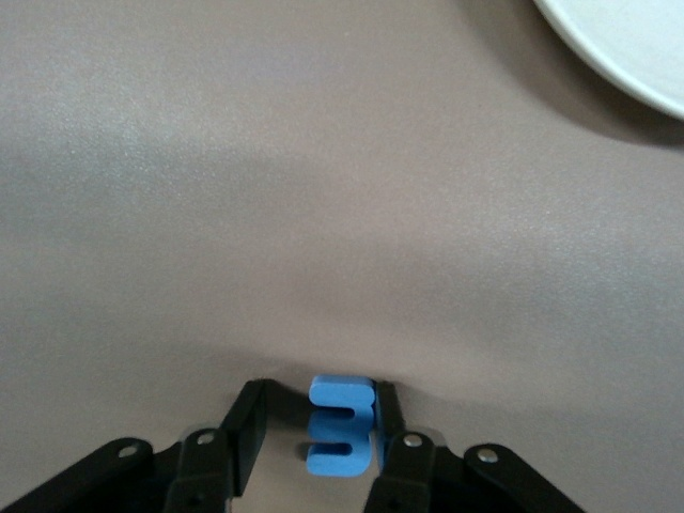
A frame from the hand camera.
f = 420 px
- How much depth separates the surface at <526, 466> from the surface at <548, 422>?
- Around 2.1 inches, I think.
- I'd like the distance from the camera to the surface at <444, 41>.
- Approximately 5.6 inches.
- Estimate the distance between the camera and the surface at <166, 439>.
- Approximately 6.3 inches.
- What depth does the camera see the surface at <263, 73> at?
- Close to 5.7 inches.
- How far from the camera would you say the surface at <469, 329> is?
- Its depth is about 6.0 inches.
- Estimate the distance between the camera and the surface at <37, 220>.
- 5.9 inches.
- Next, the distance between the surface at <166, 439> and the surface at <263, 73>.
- Approximately 5.6 inches.
